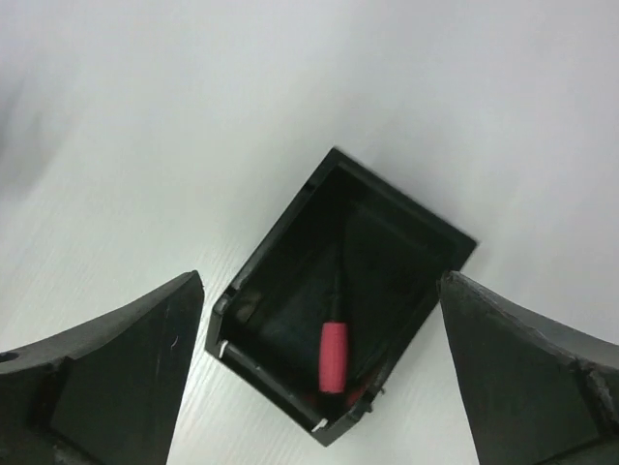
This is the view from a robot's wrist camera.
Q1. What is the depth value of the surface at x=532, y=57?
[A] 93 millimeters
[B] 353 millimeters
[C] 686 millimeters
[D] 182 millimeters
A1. [B] 353 millimeters

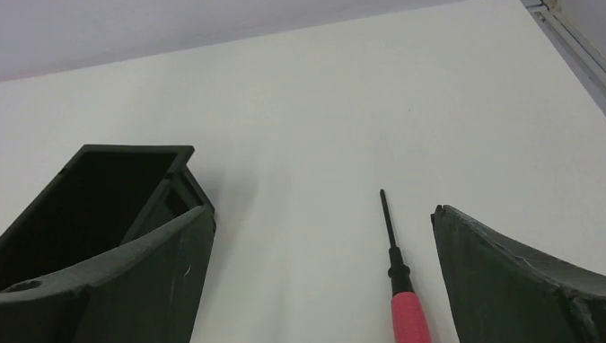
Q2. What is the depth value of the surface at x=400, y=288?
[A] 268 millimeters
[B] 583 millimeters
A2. [A] 268 millimeters

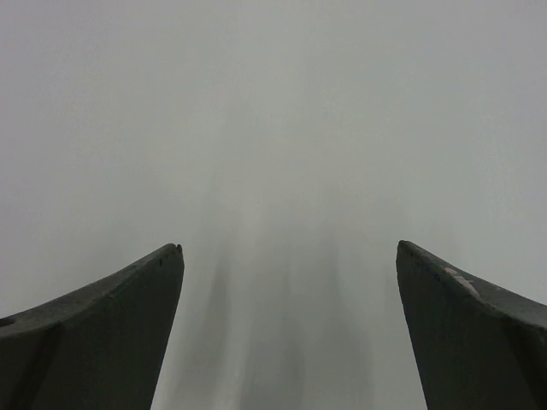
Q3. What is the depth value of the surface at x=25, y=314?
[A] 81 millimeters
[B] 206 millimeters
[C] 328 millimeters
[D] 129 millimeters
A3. [A] 81 millimeters

